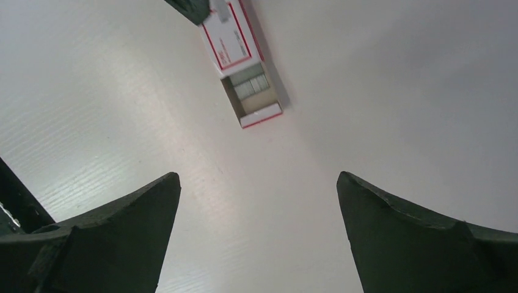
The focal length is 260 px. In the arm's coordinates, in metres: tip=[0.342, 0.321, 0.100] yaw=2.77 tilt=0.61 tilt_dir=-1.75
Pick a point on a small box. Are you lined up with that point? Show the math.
Small box: at (227, 38)
Going straight down, the gripper lands at: (271, 137)
Gap right in the image ≈ -0.034 m
Gap up in the image ≈ 0.081 m
Image right, in the arm's axes = (cos(yaw), sin(yaw)) = (cos(2.77), sin(2.77)) = (-0.932, 0.363)
Image up, in the arm's axes = (-sin(yaw), cos(yaw)) = (-0.363, -0.932)
Move = gap right × image right + gap up × image up = -0.034 × (-0.932, 0.363) + 0.081 × (-0.363, -0.932) = (0.002, -0.088) m
Target = tip + move = (0.342, 0.321) + (0.002, -0.088) = (0.344, 0.233) m
Length of the move = √(0.002² + (-0.088)²) = 0.088 m
Lined up (within 0.02 m)? 0.088 ≥ 0.02, so no
